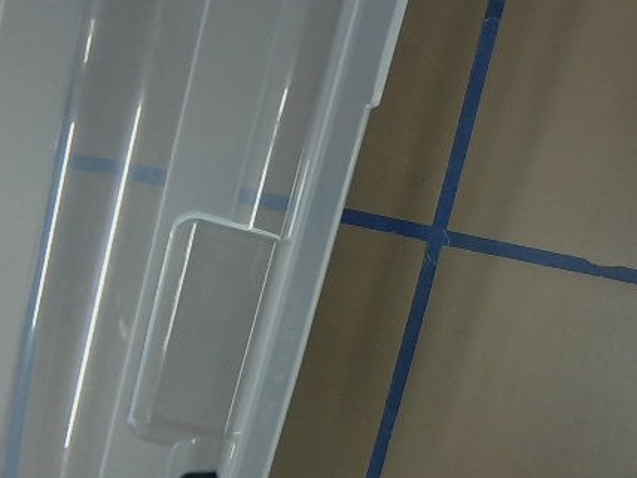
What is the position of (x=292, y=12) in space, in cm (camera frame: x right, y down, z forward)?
(-1.5, -13.1, 40.4)

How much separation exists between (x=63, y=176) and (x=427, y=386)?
0.266m

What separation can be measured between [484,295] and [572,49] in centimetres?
16.5

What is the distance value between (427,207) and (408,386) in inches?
4.86

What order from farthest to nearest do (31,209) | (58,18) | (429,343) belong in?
(429,343), (31,209), (58,18)

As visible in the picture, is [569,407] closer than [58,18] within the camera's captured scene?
No

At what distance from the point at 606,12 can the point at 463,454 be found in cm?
30.7

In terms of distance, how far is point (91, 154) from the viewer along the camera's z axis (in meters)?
0.420

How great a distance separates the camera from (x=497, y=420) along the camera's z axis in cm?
47.4

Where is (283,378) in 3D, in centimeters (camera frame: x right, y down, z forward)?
(-1.2, 4.9, 24.5)

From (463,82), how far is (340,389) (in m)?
0.215

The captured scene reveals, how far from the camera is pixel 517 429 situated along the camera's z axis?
0.476 metres

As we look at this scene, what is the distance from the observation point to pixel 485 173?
1.414ft

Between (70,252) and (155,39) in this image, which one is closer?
(155,39)

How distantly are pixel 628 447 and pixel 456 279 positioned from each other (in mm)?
186

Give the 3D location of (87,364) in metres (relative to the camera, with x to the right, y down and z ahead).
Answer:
(-0.146, 0.079, 0.453)

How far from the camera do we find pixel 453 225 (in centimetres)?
43.9

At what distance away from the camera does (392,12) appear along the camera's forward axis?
0.217 m

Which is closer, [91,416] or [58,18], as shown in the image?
[58,18]

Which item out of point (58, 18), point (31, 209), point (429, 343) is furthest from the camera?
point (429, 343)

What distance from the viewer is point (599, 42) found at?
413 millimetres

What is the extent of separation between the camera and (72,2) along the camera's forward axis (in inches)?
15.69

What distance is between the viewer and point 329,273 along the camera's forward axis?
44.3 centimetres
